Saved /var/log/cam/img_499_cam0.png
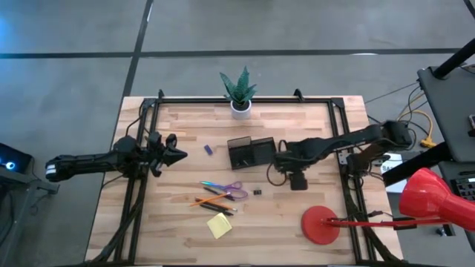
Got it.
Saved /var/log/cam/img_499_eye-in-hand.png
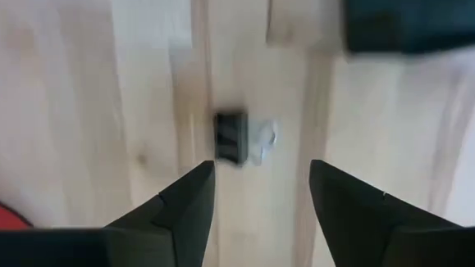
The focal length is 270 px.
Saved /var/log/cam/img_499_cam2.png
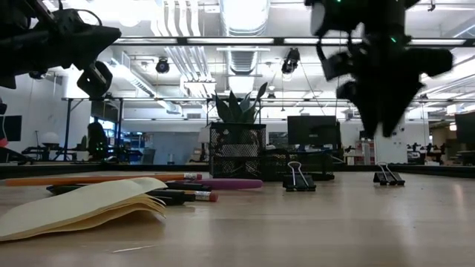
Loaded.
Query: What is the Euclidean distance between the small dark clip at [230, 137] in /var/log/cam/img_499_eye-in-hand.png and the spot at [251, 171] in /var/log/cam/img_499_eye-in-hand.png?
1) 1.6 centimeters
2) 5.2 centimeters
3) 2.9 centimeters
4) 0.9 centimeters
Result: 3) 2.9 centimeters
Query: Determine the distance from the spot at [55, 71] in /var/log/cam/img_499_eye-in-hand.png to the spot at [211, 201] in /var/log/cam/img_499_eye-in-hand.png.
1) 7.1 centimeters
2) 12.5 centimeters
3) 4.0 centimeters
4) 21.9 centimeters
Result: 2) 12.5 centimeters
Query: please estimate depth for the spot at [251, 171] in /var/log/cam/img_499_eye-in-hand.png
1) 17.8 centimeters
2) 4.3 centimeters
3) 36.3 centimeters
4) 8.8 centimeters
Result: 1) 17.8 centimeters
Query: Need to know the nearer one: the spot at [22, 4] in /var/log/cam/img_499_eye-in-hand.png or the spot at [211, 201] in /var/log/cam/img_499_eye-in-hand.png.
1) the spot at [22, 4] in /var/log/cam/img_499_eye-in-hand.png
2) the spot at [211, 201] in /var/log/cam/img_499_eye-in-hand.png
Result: 2) the spot at [211, 201] in /var/log/cam/img_499_eye-in-hand.png
